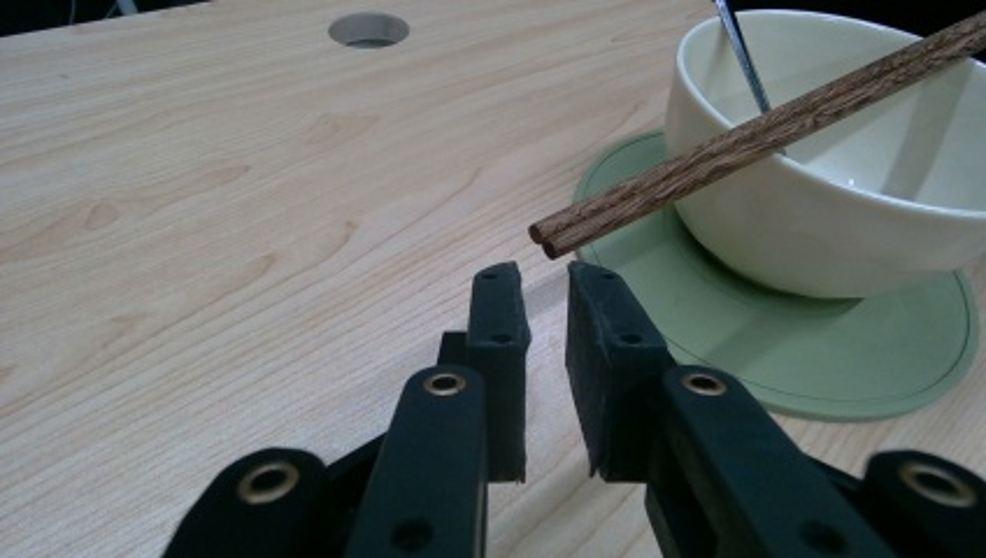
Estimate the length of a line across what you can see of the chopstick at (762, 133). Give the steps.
True size: about 1.1 cm
Endpoints: (755, 118), (772, 152)
Apparent size = sqrt((772 - 755)^2 + (152 - 118)^2) = 38 px
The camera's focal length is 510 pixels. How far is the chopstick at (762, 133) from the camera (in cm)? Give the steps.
Depth = focal length * true size / apparent size = 510 * 1.1 / 38 = 14.8 cm
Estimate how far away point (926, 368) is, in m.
0.175
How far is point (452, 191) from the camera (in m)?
0.223
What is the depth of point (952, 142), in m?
0.186
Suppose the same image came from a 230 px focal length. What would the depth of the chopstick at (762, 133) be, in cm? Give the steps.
Depth = focal length * true size / apparent size = 230 * 1.1 / 38 = 6.7 cm
